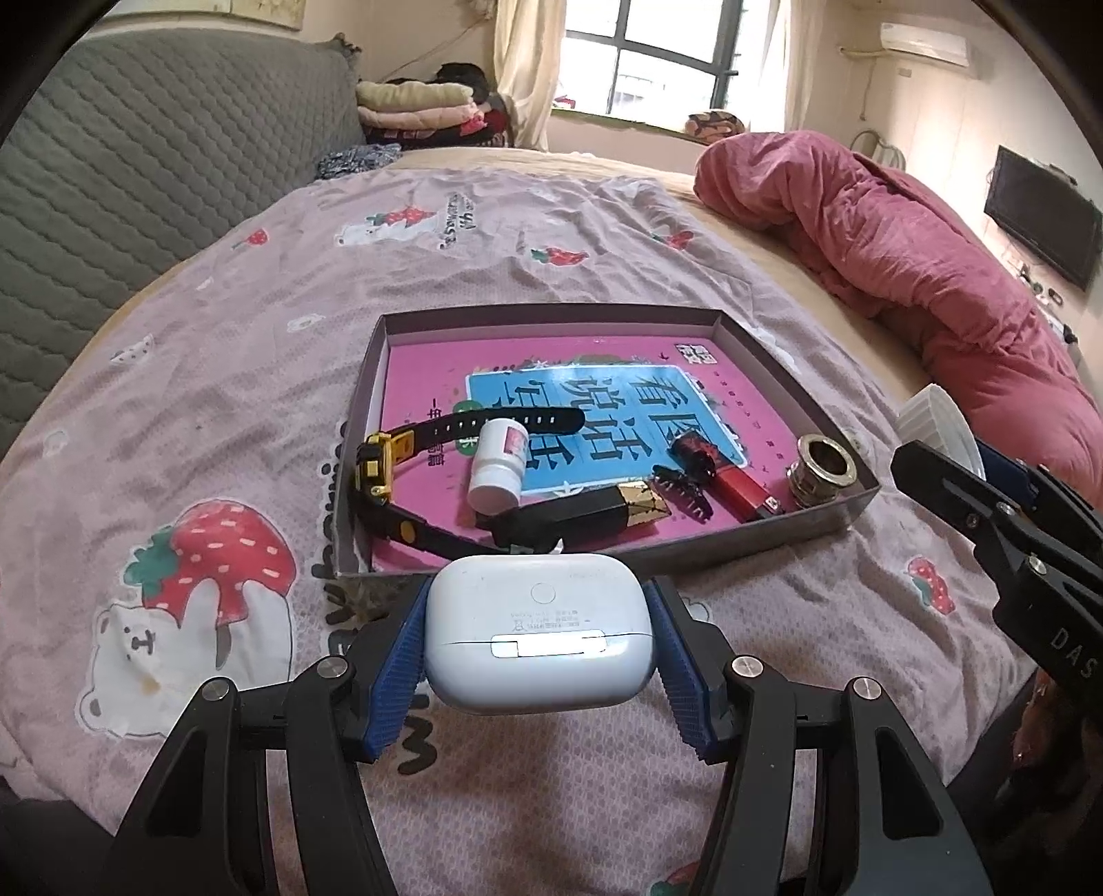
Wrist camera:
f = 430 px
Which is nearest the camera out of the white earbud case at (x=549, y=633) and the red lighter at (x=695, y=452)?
white earbud case

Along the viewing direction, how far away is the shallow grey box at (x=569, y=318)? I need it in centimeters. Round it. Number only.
33

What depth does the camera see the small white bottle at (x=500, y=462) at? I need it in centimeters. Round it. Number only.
20

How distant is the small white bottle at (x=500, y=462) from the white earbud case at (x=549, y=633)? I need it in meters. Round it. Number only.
0.12

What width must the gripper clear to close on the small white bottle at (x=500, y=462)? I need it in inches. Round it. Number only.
1

